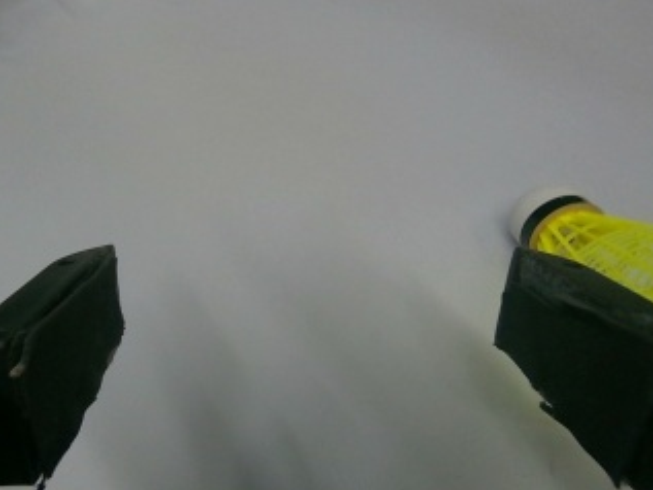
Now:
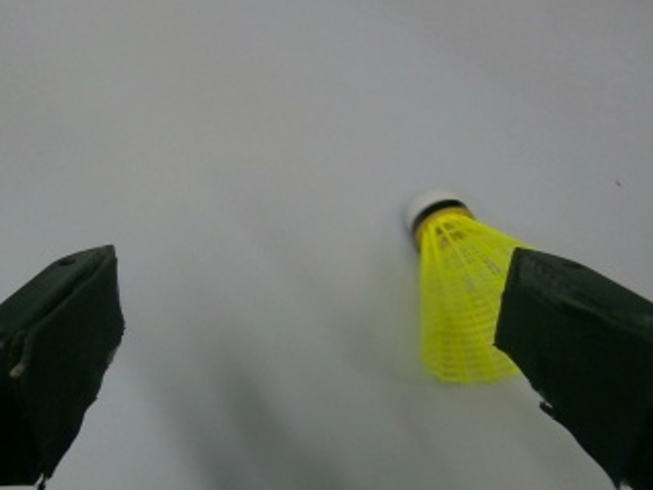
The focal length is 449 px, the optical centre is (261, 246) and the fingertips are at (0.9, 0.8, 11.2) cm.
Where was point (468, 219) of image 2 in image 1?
[598, 215]
